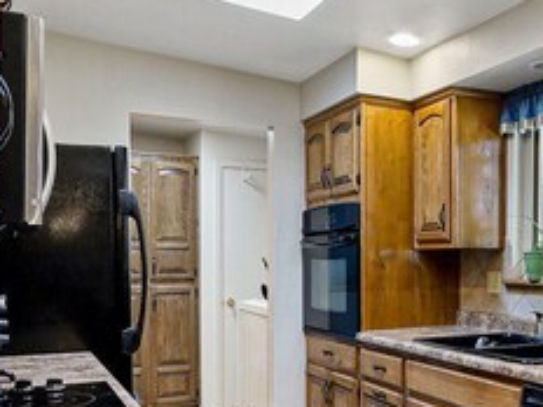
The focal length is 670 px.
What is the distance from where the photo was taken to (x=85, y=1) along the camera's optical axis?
3354mm

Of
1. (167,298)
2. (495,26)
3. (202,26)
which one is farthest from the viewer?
(167,298)

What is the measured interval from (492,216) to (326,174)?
40.2 inches

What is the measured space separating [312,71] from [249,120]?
48cm

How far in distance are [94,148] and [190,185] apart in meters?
2.42

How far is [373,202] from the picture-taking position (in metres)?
3.48

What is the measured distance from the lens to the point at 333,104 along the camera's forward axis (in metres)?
3.80

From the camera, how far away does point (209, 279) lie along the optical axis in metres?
5.36

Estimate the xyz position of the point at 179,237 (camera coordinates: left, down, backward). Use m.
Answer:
(0.66, 0.27, -5.48)

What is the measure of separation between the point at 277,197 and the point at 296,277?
49cm

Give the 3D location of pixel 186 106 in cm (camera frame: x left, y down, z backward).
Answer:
(44, -54, -409)

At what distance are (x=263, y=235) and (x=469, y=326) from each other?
7.54ft

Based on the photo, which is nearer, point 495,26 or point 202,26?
point 495,26

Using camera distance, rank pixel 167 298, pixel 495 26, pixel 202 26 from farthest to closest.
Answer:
1. pixel 167 298
2. pixel 202 26
3. pixel 495 26

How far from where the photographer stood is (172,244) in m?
5.47

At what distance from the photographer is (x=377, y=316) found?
341 cm

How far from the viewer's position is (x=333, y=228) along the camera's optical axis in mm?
3657

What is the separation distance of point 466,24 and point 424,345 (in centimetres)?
148

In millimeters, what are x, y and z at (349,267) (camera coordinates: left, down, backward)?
(-424, 339, -3505)

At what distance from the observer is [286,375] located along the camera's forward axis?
13.2ft

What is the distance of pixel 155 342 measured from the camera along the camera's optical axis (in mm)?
5420
